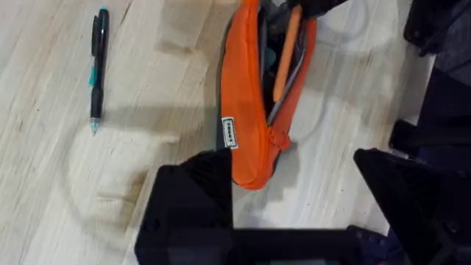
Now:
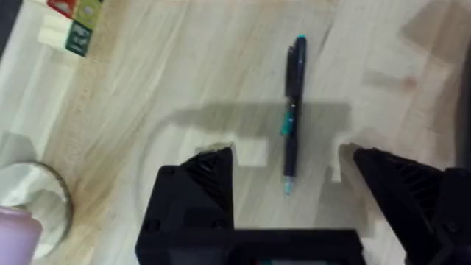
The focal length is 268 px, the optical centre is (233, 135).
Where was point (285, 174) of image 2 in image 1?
[91, 116]
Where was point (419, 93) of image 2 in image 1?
[193, 58]
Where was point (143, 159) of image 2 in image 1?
out of view
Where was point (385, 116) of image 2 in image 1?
[171, 74]
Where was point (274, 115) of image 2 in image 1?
[84, 70]
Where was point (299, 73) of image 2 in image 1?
[102, 37]
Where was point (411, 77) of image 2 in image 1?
[189, 47]
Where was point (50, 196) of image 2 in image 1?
out of view
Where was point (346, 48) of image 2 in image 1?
[142, 22]
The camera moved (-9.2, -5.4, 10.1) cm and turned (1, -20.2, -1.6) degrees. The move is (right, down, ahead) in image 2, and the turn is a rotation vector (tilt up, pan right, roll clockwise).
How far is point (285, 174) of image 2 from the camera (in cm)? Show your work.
In image 1: (91, 116)
Lens distortion: small
With the camera's turn undone = (91, 116) rotated by (-1, 20.2, 1.6) degrees = (197, 120)
Parallax in x = 197 − 285 = -88 px
Pixels from centre = 197 − 233 = -36 px
Depth = (focal length × move right − pixels from centre × move ahead) / parallax = (268 × (-9.2) − (-36) × 10.1) / (-88) = (-2465.6 − (-363.6)) / (-88) = -2102 / (-88) = 23.9 cm
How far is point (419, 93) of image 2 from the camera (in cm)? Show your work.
In image 1: (193, 58)
Lens distortion: small
With the camera's turn undone = (193, 58) rotated by (-1, 20.2, 1.6) degrees = (291, 62)
Parallax in x = 291 − 419 = -128 px
Pixels from centre = 291 − 233 = 58 px
Depth = (focal length × move right − pixels from centre × move ahead) / parallax = (268 × (-9.2) − 58 × 10.1) / (-128) = (-2465.6 − 585.8) / (-128) = -3051.4 / (-128) = 23.8 cm
